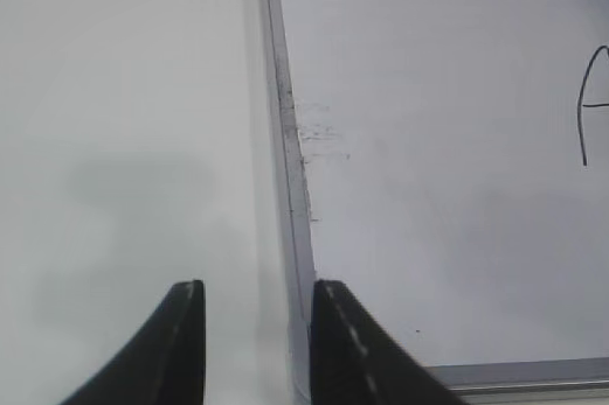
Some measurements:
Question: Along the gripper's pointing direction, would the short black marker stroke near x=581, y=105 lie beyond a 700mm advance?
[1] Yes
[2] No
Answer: [2] No

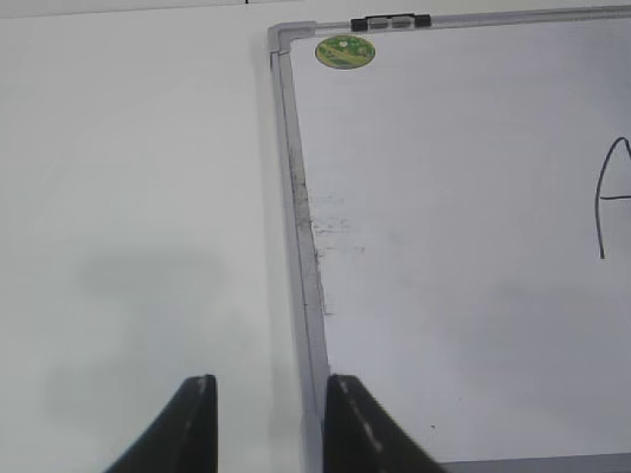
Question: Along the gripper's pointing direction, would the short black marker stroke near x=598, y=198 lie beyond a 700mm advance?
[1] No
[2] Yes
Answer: [1] No

